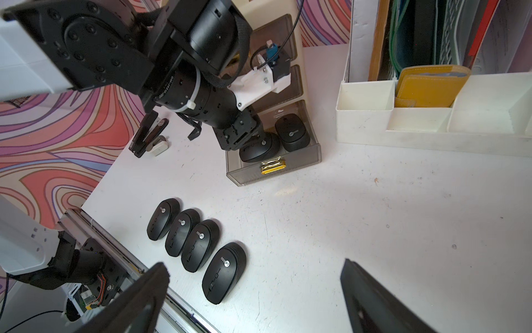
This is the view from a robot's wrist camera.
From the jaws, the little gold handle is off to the right as seen in the photo.
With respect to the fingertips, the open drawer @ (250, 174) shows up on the left side of the frame.
